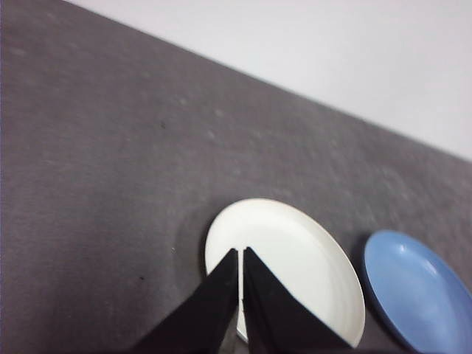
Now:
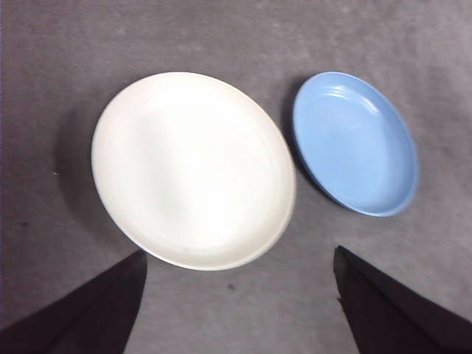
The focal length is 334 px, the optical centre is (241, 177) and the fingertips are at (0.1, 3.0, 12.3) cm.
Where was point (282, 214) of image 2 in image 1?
[354, 336]
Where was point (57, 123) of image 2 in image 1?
[183, 215]
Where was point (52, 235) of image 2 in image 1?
[158, 293]
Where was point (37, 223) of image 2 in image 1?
[150, 280]
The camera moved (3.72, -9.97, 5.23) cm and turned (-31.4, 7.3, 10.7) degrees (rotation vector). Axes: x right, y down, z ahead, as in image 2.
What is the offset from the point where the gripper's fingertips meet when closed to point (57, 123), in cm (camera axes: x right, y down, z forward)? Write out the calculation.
Match in image 1: (183, 215)
Lens distortion: small
Without the rotation = (183, 215) rotated by (31.4, -7.3, -10.7) degrees = (120, 38)
Disparity in y = 38 − 123 = -85 px
Pixels from centre = 38 − 177 = -139 px
Depth = (focal length × move down − pixels from centre × move ahead) / disparity = (334 × (-9.97) − (-139) × 5.23) / (-85) = (-3329.98 − (-726.97)) / (-85) = -2603.01 / (-85) = 30.6 cm
Right of the camera = (x − centre x) × depth / focal length = (57 − 241) × 30.6 / 334 = -16.9 cm
Down from the camera = (y − centre y) × depth / focal length = (123 − 177) × 30.6 / 334 = -4.9 cm
From the fingertips = (right, down, depth) − fingertips = (-16.9, -4.9, 30.6) − (0.1, 3.0, 12.3) = (-17.0, -7.9, 18.3) cm
If I closed now, would that point be between the fingertips? no
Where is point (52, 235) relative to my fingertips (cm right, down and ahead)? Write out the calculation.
Match in image 1: (158, 293)
Lens distortion: small
Without the rotation = (158, 293) rotated by (31.4, -7.3, -10.7) degrees = (121, 124)
Disparity in y = 124 − 235 = -111 px
Pixels from centre = 124 − 177 = -53 px
Depth = (focal length × move down − pixels from centre × move ahead) / disparity = (334 × (-9.97) − (-53) × 5.23) / (-111) = (-3329.98 − (-277.19)) / (-111) = -3052.79 / (-111) = 27.5 cm
Right of the camera ≈ -15.4 cm
Down from the camera ≈ 4.8 cm
From the fingertips = (right, down, depth) − fingertips = (-15.4, 4.8, 27.5) − (0.1, 3.0, 12.3) = (-15.5, 1.8, 15.2) cm
If I closed now, would that point be between the fingertips? no
